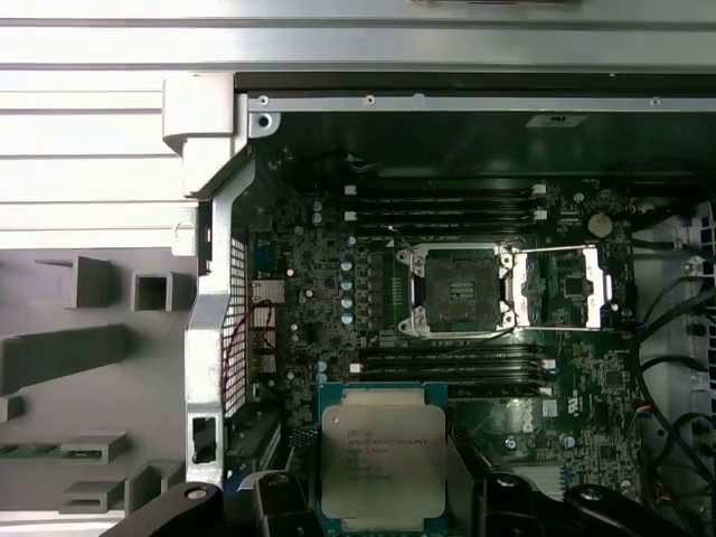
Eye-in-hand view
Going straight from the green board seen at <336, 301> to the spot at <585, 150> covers 8.2 in.
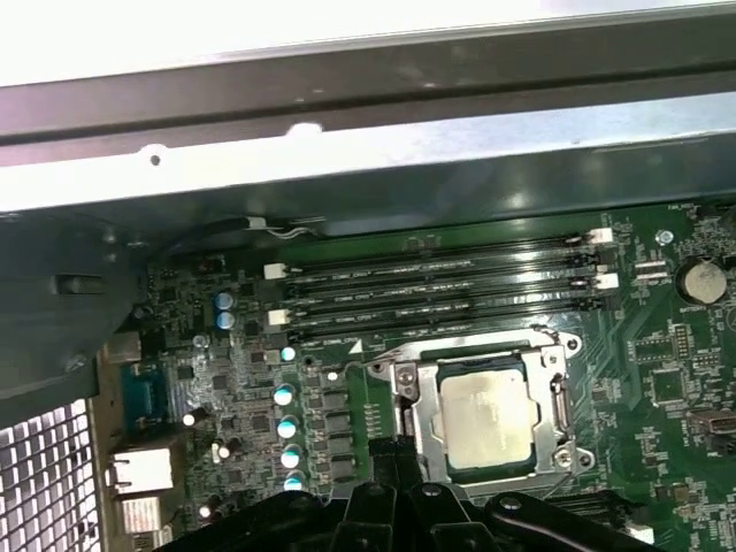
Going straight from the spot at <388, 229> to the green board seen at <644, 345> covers 5.4 in.
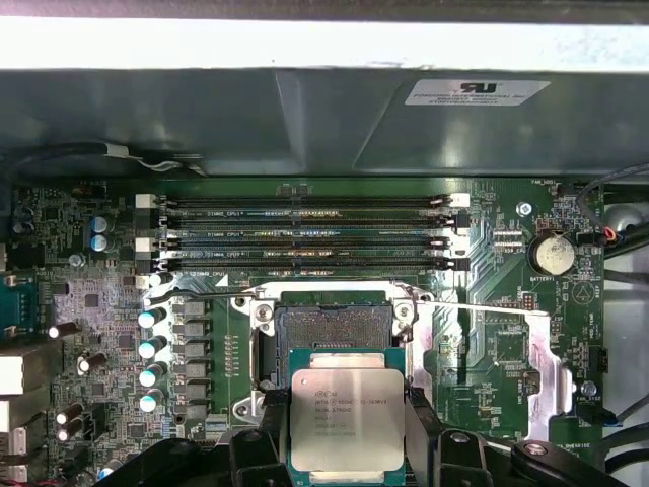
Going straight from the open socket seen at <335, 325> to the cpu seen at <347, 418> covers 2.3 in.
